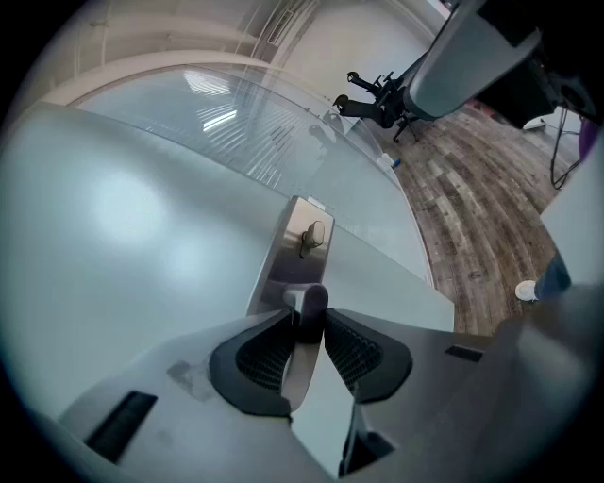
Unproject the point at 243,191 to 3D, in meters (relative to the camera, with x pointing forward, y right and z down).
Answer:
(0.330, -0.148, -0.123)

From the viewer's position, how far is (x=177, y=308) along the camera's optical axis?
7.05 inches

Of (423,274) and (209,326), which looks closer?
(209,326)

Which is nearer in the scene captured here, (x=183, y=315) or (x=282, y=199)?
(x=183, y=315)

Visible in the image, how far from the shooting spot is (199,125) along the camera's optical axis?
1.099 ft

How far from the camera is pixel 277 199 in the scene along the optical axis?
37.7 centimetres

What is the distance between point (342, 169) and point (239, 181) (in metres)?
0.567

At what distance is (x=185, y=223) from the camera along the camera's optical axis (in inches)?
9.33

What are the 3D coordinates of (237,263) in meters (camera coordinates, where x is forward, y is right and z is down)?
(0.265, -0.130, 0.044)

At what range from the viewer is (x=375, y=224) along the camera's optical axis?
2.061 feet

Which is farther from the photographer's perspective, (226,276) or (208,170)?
(208,170)

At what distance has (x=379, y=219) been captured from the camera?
681mm

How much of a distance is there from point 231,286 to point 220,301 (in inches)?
1.35

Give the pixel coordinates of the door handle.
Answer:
[309,300]

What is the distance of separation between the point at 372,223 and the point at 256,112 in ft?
2.547

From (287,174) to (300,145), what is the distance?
0.848 ft

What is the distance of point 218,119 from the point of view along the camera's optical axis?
39.2 cm

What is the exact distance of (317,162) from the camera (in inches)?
23.22
